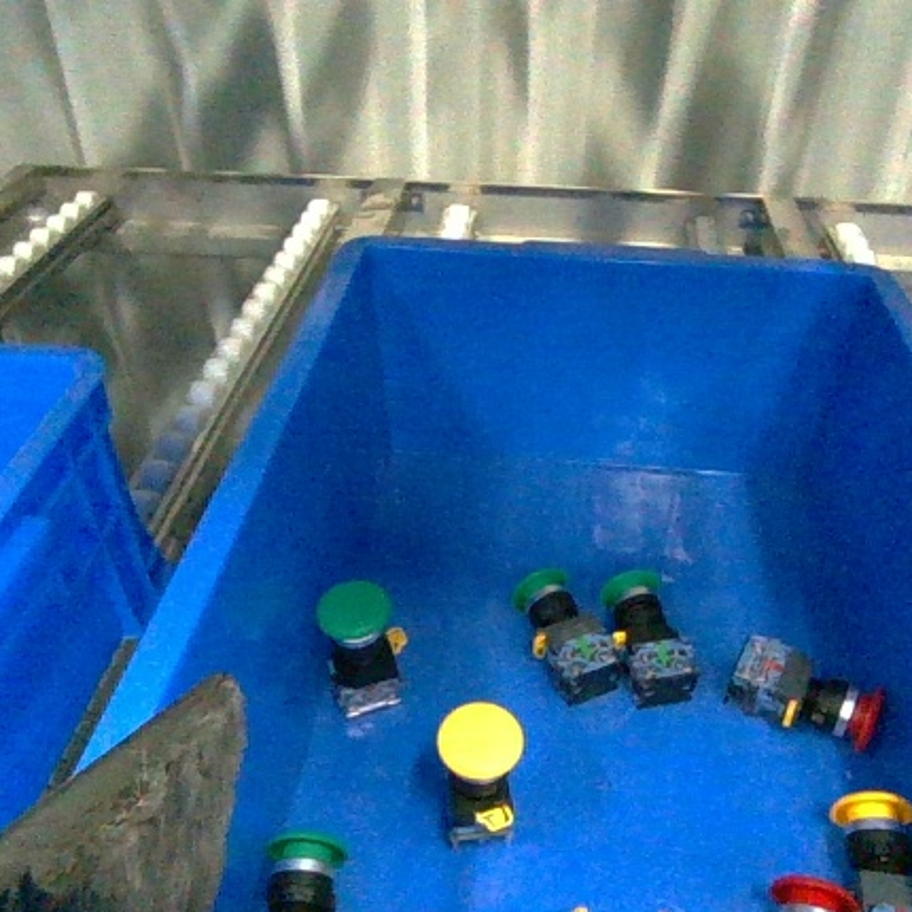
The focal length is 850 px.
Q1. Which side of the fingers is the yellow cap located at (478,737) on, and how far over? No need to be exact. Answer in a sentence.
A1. Lining my fingers up with the yellow cap located at (478,737) takes a sideways move of 2 centimeters to the left.

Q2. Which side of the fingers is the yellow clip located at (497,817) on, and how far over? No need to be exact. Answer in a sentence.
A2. Lining my fingers up with the yellow clip located at (497,817) takes a sideways move of 1 centimeter to the left.

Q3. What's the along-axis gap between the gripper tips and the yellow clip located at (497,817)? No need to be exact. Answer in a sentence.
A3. The approach-axis offset between the TCP and the yellow clip located at (497,817) is 20 centimeters.

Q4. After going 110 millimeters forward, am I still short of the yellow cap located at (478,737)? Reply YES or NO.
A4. YES

